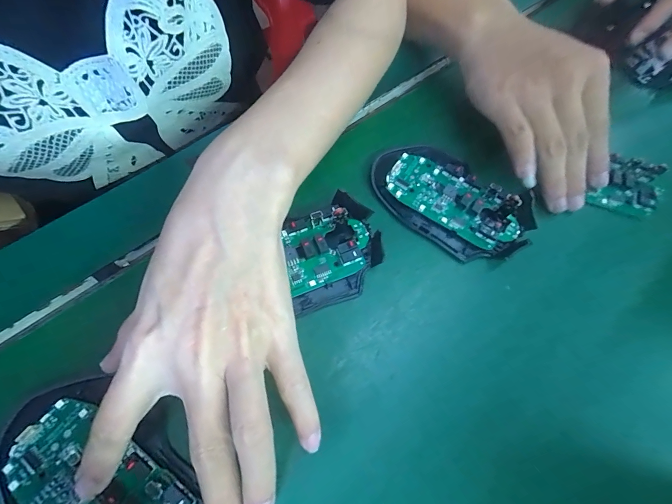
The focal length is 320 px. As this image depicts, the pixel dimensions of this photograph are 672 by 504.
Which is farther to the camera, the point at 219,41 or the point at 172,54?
the point at 219,41

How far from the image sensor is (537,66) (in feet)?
0.73

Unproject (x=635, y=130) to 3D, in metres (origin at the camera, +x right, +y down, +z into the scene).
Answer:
(0.319, -0.130, 0.340)

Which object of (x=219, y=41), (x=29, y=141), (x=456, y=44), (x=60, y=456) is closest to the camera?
(x=60, y=456)

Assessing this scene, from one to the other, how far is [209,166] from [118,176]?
0.14m

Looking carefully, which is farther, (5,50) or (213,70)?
(213,70)

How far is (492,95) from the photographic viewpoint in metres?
0.22

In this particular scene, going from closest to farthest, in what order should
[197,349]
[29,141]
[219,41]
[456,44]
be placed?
[197,349] → [29,141] → [219,41] → [456,44]

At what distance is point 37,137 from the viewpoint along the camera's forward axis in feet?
0.58

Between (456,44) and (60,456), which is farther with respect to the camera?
(456,44)

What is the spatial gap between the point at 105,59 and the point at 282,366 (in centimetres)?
18.7

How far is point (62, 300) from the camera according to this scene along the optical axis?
0.628 feet

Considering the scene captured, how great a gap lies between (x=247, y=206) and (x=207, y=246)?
0.03m

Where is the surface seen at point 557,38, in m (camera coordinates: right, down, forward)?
(0.164, -0.158, 0.236)

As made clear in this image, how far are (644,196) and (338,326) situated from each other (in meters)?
0.25

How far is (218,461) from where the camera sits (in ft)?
0.43

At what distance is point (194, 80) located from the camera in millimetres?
202

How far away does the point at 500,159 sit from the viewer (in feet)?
0.74

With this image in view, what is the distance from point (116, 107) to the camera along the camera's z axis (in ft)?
0.62

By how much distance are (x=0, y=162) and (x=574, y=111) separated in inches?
13.57

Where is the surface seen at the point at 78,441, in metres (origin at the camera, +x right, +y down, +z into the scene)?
(-0.128, 0.094, 0.158)

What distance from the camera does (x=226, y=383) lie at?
13.5cm
